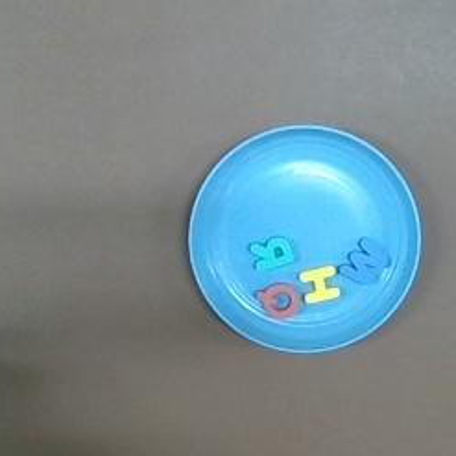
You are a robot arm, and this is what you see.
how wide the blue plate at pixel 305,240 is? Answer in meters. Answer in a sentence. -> Edge to edge, the blue plate at pixel 305,240 spans 0.197 meters.
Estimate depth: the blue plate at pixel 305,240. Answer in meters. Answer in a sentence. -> Relative to the camera, the blue plate at pixel 305,240 sits at a depth of 0.626 meters.
